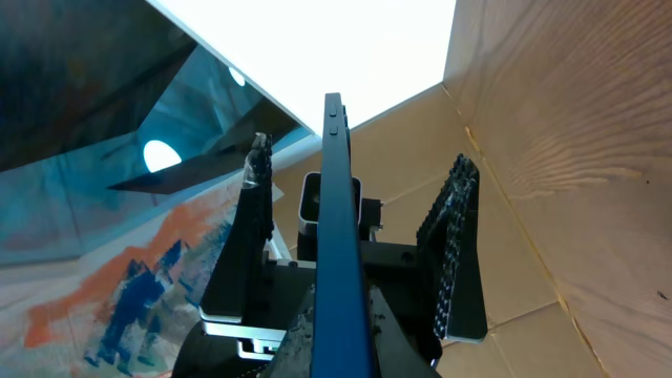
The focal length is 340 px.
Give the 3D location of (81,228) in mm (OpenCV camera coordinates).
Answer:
(-888, 146, 1193)

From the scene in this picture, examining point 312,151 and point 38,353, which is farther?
point 38,353

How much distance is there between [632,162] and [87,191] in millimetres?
1473

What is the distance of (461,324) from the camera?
5.50 inches

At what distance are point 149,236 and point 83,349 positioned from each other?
0.427m

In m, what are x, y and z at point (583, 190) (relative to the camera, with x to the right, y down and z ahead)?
(0.338, 0.005, 0.456)

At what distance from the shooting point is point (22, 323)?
1168mm

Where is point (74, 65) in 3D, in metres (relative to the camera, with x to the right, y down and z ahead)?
(-0.797, -0.374, 1.038)

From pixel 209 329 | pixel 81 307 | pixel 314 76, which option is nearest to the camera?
pixel 209 329

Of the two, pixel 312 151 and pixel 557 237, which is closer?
pixel 557 237

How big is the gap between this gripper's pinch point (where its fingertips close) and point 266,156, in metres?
0.076

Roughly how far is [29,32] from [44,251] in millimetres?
744

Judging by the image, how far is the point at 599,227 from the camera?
1.522 ft

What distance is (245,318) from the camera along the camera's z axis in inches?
5.71

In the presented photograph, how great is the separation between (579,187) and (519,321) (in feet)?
1.584

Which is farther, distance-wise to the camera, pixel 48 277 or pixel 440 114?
pixel 48 277

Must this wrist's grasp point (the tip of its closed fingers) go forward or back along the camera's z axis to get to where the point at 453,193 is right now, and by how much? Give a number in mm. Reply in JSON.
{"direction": "forward", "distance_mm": 50}

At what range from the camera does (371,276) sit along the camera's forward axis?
0.627 ft

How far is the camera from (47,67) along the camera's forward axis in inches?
40.20

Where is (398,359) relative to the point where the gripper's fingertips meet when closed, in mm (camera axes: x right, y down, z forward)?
(12, -4, -33)

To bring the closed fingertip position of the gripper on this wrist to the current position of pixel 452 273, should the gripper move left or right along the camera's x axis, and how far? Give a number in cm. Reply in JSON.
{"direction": "right", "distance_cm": 4.9}

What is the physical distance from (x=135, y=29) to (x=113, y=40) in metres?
0.077

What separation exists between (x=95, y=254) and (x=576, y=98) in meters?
1.355

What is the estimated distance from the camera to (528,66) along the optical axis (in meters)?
0.439

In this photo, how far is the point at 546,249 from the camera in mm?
731

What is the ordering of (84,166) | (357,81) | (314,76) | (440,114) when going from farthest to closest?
1. (84,166)
2. (440,114)
3. (357,81)
4. (314,76)

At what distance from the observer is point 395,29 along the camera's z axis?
1.870 feet
